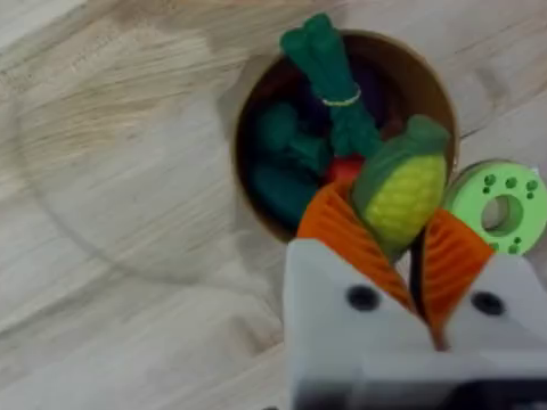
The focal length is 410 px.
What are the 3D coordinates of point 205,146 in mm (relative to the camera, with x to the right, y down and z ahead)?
(-56, -49, 346)

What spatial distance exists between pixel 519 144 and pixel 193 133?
11.21 inches

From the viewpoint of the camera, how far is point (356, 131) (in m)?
0.27

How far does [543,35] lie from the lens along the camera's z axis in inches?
14.01

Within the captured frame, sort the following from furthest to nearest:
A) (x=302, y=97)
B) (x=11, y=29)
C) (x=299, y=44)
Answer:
(x=11, y=29), (x=302, y=97), (x=299, y=44)

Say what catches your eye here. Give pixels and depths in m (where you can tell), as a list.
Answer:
- bucket [430, 78]: 0.275 m
- vegetable [407, 183]

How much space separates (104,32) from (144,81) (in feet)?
0.15

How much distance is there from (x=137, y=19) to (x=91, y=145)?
106 mm

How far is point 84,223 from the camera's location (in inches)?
13.68

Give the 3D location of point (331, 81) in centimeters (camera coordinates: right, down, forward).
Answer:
(3.3, -7.1, 23.9)

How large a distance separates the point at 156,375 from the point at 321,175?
9.23 inches

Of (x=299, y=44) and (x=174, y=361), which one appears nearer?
(x=299, y=44)

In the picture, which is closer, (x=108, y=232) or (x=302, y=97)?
(x=302, y=97)

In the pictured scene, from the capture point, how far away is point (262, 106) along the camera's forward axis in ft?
0.91

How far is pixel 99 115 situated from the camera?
1.104 feet

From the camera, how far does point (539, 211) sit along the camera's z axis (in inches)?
14.51

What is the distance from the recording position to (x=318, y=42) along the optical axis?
227 mm

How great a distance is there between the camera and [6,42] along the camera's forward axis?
1.067ft
